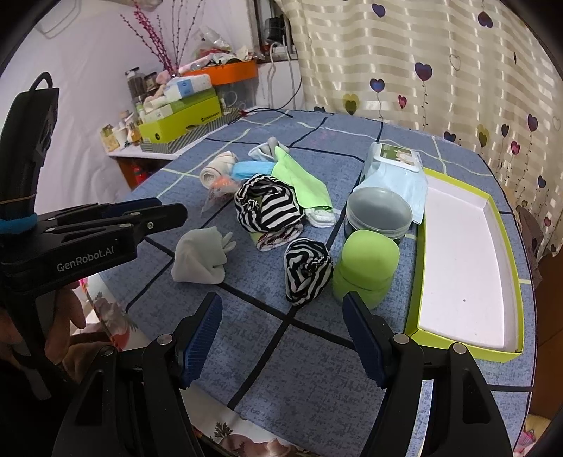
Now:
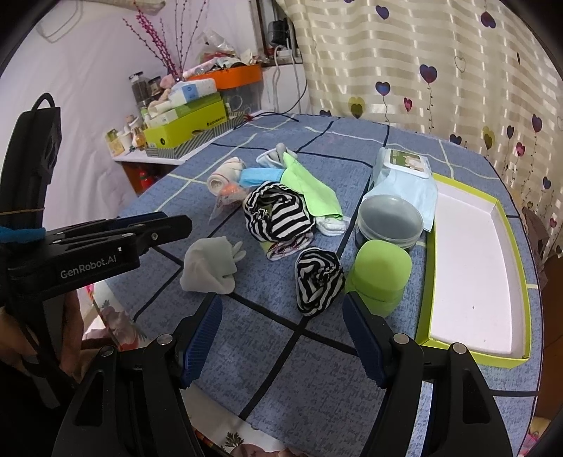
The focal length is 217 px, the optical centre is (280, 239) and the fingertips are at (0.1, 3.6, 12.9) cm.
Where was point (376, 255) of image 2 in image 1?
[364, 246]
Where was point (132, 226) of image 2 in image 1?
[128, 214]
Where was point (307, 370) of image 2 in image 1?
[295, 360]
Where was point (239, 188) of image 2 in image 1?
[231, 181]
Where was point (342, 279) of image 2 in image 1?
[331, 269]
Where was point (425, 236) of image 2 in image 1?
[415, 229]
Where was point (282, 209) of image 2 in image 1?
[272, 200]
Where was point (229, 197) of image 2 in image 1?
[221, 189]
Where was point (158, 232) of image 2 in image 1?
[154, 222]
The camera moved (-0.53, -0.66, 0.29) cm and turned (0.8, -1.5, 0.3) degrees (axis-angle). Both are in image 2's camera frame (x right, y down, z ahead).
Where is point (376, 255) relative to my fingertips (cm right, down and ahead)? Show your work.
Same point in image 1: (364, 246)
Lens distortion: small
With the camera's turn undone = (364, 246) rotated by (-0.8, 1.5, -0.3) degrees = (371, 249)
Disparity in y = 249 - 255 = -6 px, too small to triangulate
Estimated depth ≈ 16.5 cm
Right of the camera ≈ 7.8 cm
Down from the camera ≈ 1.3 cm
Offset = (right, down, depth) - fingertips = (7.8, 1.3, 16.5) - (0.1, 3.6, 12.9) = (7.7, -2.3, 3.6) cm
Would the fingertips close on that exact spot? no
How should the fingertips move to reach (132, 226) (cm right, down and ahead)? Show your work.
Same point in image 1: (128, 214)
Lens distortion: too large to triangulate
Estimated depth ≈ 11.5 cm
Right of the camera ≈ -9.5 cm
Down from the camera ≈ -0.8 cm
Offset = (right, down, depth) - fingertips = (-9.5, -0.8, 11.5) - (0.1, 3.6, 12.9) = (-9.6, -4.4, -1.4) cm
Would the fingertips close on that exact spot? no
